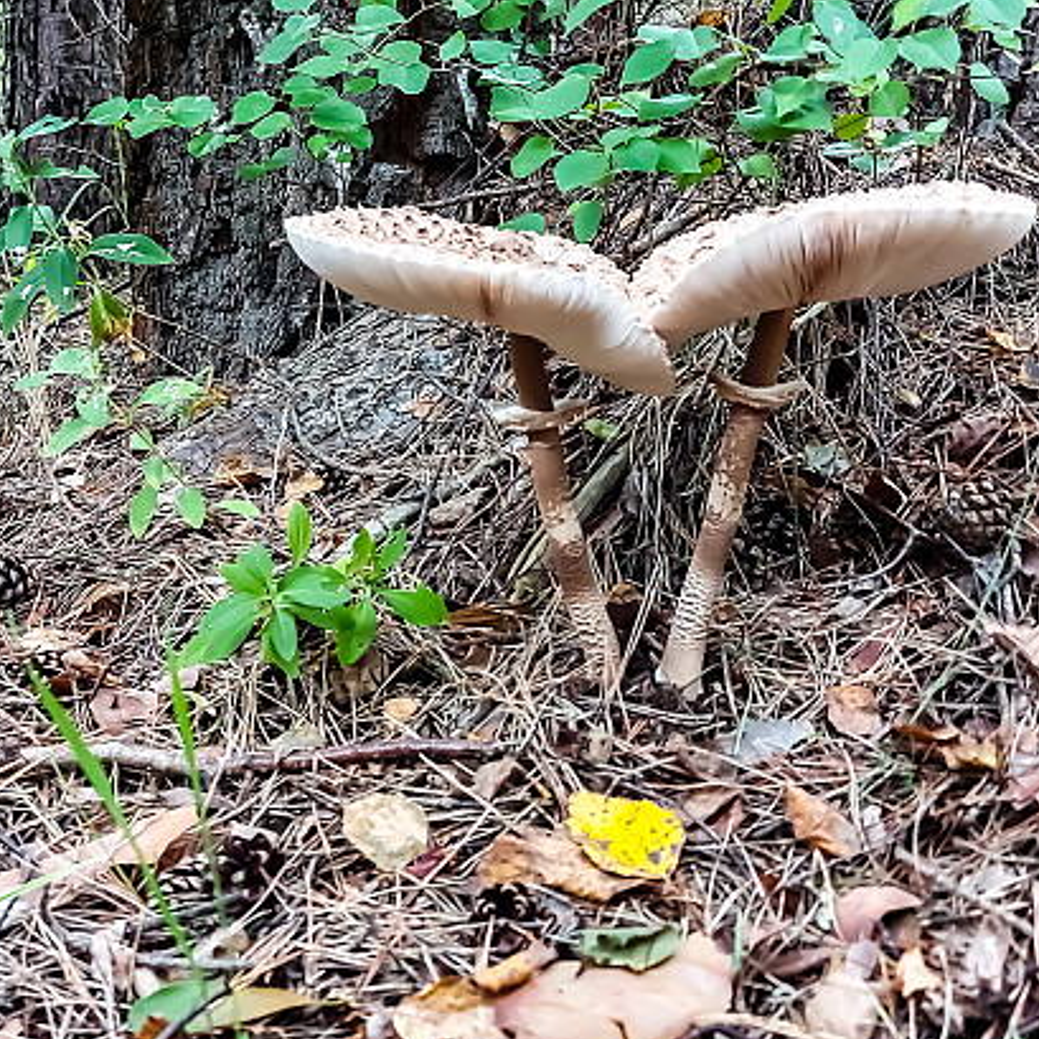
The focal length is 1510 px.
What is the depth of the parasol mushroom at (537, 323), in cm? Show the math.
Opposite edges: (290, 217), (615, 682)
Physical size ≈ 21.8 cm
Apparent size = sqrt((615 - 290)^2 + (682 - 217)^2) = 567 px
Distance from the camera = focal length * physical size / apparent size = 1510 * 21.8 / 567 = 58.1 cm
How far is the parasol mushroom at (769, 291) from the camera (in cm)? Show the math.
Opposite edges: (1021, 198), (664, 686)
Physical size ≈ 23.1 cm
Apparent size = sqrt((1021 - 664)^2 + (686 - 198)^2) = 605 px
Distance from the camera = focal length * physical size / apparent size = 1510 * 23.1 / 605 = 57.7 cm
